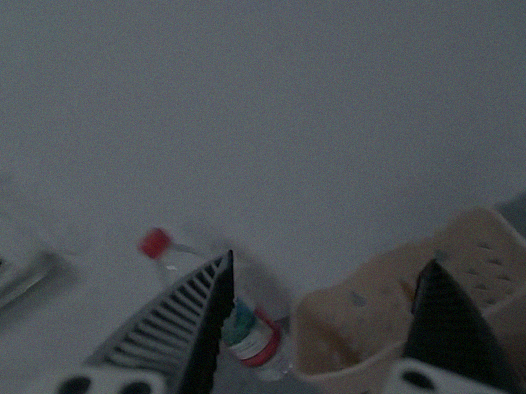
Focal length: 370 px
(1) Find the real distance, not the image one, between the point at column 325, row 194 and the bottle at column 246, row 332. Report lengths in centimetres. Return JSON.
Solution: {"estimate_cm": 17.3}
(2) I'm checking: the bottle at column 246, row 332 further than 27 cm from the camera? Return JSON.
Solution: {"estimate": true}
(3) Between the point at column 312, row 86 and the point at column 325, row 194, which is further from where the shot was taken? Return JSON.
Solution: {"estimate": "point at column 325, row 194"}
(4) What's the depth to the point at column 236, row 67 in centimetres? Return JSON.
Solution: {"estimate_cm": 34.9}
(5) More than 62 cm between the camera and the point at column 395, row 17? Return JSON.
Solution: {"estimate": false}
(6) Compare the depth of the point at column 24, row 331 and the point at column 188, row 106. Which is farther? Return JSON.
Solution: {"estimate": "point at column 24, row 331"}
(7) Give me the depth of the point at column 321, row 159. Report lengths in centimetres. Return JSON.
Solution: {"estimate_cm": 39.6}
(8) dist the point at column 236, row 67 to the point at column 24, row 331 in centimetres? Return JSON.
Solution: {"estimate_cm": 46.9}
